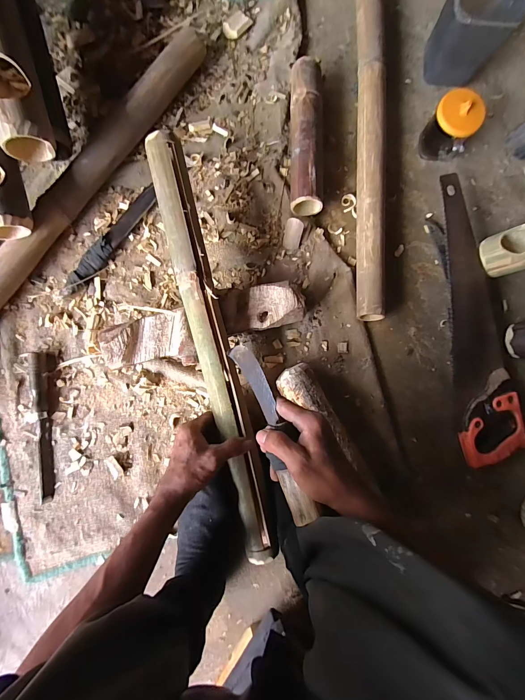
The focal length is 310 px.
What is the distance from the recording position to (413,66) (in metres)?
0.606

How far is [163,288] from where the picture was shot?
55.0 centimetres

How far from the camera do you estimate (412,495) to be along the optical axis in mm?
537

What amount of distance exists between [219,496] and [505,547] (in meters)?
0.507

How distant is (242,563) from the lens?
0.520m

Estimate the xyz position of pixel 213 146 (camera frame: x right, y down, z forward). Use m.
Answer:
(-0.091, -0.376, 0.570)

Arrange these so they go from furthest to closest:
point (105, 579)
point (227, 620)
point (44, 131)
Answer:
point (227, 620) → point (44, 131) → point (105, 579)

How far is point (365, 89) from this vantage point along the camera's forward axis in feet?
1.820

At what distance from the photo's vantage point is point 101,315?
53.6 cm

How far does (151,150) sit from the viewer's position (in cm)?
45.0

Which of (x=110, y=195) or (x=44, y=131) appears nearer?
(x=44, y=131)

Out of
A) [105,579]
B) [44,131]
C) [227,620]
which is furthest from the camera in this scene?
[227,620]

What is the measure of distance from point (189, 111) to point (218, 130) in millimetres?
64

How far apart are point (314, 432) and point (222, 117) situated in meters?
0.590

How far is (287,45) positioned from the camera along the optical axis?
586mm

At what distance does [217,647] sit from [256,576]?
123 millimetres

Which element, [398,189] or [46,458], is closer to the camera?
[46,458]

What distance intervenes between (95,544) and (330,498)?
419mm

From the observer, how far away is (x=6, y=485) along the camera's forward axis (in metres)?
0.499

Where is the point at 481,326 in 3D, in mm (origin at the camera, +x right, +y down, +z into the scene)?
(387, -41, 544)

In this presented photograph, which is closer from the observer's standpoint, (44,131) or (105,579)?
(105,579)

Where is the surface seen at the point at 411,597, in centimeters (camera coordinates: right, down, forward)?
(9.5, 15.8, 19.6)

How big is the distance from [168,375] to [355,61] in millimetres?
694
